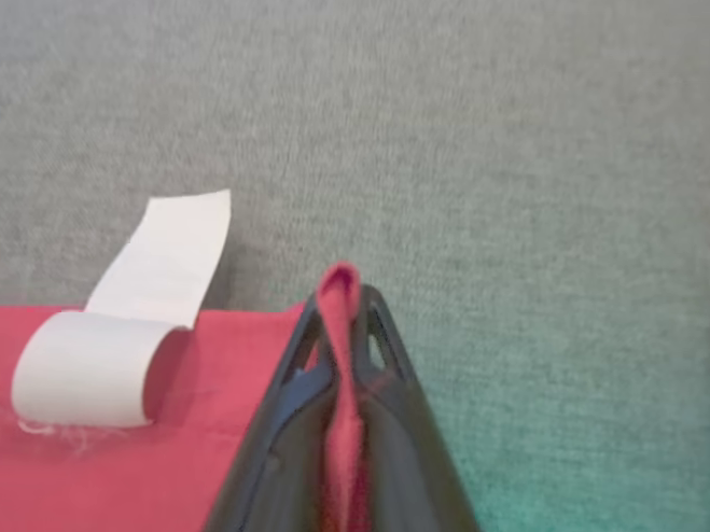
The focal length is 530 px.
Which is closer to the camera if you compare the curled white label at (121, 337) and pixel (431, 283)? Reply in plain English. Pretty sure it's the curled white label at (121, 337).
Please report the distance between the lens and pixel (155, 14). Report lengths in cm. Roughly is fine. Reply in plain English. I'd estimate 17 centimeters.
